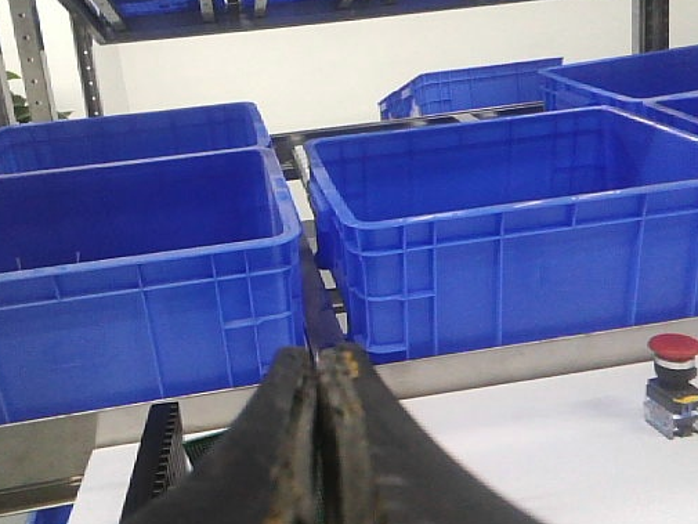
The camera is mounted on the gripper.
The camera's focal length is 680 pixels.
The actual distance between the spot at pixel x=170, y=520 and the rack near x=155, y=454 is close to 40cm.
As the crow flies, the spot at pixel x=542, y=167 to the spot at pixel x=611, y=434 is 46cm.
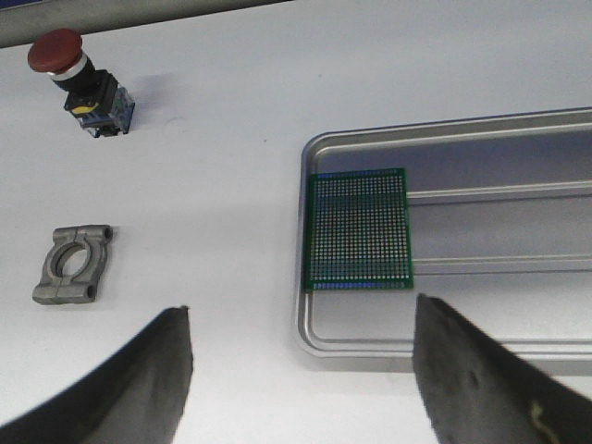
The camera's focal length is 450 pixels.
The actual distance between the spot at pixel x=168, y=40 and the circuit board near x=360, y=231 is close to 26cm.
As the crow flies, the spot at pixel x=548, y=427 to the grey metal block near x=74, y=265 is 30cm.
